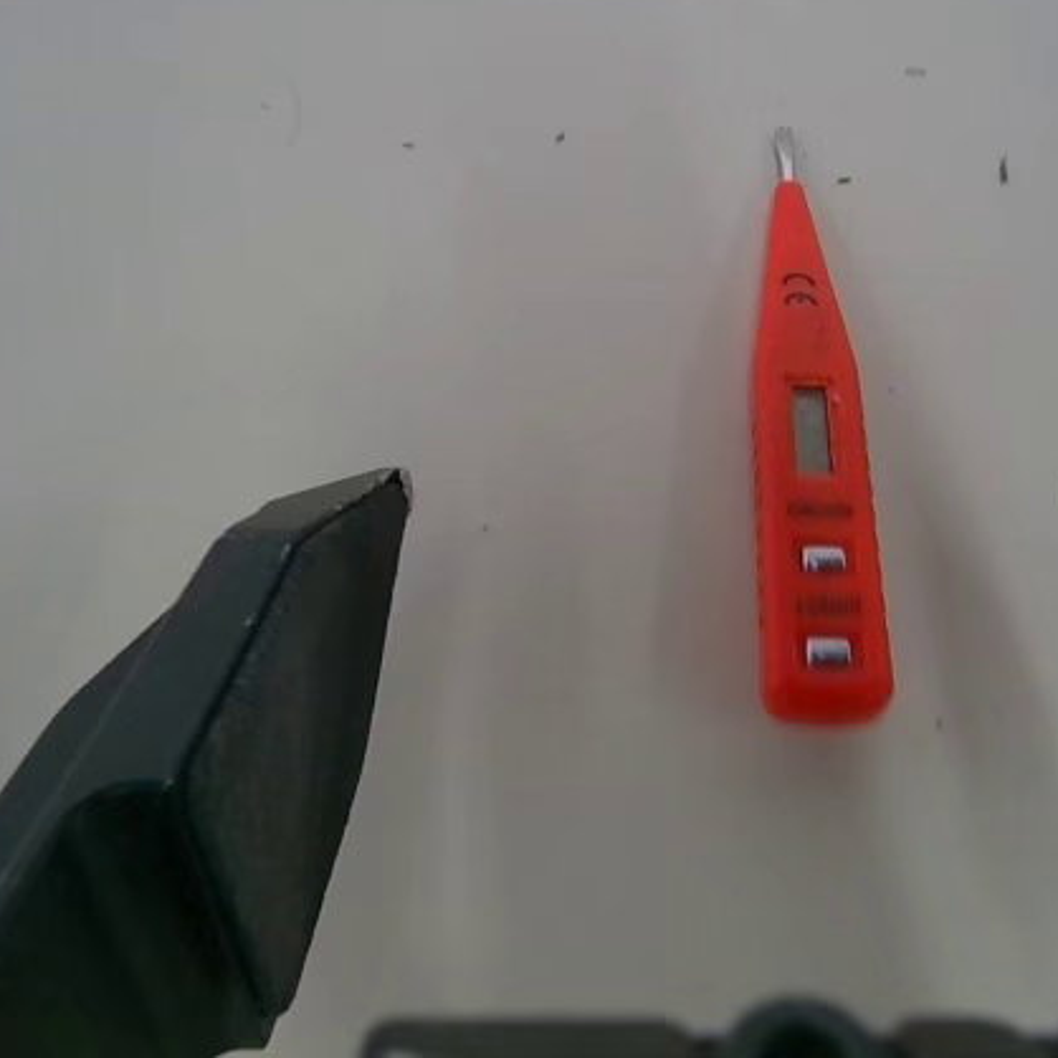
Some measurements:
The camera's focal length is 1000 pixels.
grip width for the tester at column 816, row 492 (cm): 1.7
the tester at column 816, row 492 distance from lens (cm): 14.4
